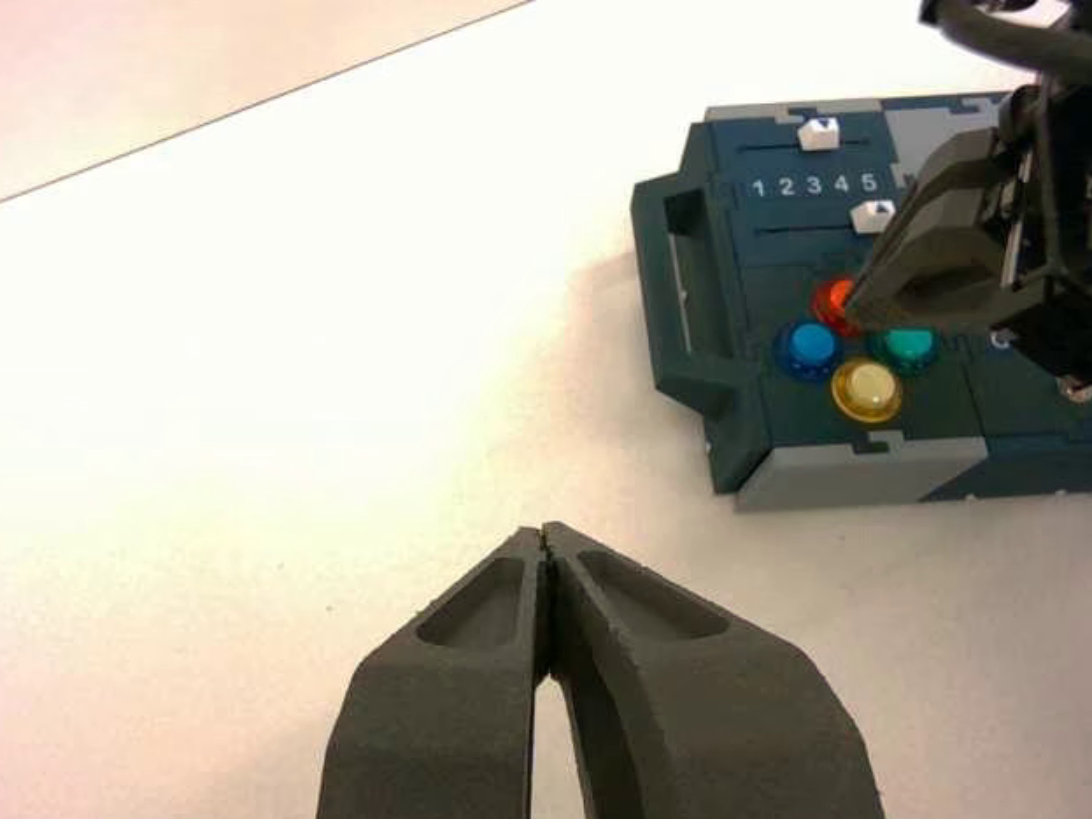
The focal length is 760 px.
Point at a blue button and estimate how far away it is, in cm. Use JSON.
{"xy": [807, 349], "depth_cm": 36.5}
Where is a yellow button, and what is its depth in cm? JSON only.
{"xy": [863, 384], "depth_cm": 35.7}
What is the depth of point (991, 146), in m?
0.264
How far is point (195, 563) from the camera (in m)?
0.433
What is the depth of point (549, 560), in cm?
12.2
